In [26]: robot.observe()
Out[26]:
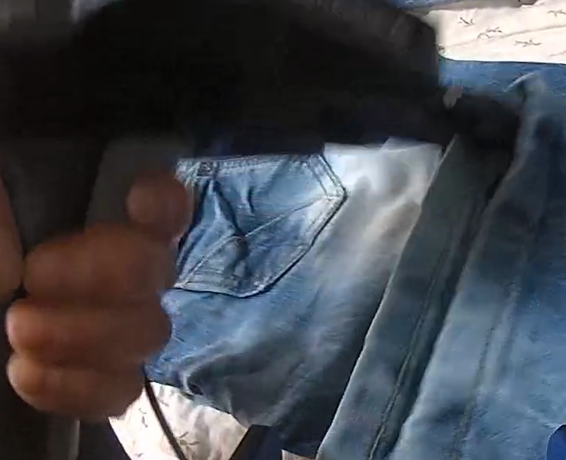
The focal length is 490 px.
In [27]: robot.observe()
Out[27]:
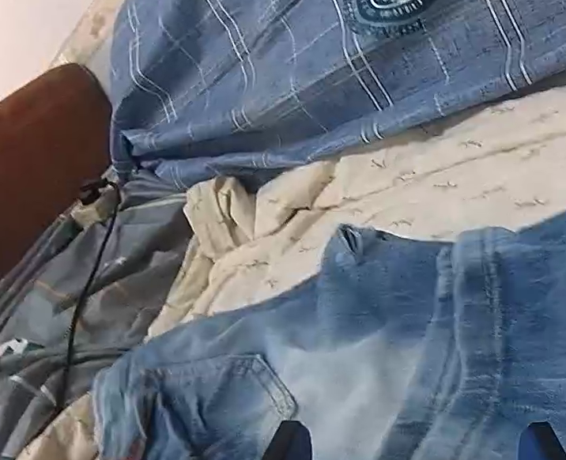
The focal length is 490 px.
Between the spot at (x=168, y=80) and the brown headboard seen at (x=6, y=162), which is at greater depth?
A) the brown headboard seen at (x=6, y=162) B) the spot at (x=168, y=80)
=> A)
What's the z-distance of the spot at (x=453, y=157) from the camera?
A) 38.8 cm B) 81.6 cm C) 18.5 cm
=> A)
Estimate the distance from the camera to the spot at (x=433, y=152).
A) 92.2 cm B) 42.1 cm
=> B)
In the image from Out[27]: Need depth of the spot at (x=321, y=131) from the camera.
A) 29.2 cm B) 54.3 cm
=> B)
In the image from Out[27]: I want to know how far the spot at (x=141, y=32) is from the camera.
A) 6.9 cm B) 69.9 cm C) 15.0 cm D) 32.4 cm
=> B)
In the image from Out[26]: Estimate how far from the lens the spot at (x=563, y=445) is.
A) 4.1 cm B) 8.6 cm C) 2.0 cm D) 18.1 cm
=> B)
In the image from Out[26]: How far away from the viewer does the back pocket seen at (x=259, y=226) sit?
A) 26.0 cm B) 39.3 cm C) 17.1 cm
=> A)
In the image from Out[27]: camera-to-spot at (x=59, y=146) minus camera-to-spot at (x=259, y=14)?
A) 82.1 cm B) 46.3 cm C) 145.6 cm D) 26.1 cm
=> B)
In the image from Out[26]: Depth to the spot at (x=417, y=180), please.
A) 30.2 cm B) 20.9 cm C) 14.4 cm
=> B)
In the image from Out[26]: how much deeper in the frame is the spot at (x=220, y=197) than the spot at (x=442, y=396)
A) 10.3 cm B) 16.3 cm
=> B)
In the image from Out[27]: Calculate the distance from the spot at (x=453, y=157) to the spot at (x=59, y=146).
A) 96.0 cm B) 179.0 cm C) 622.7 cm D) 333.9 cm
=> A)
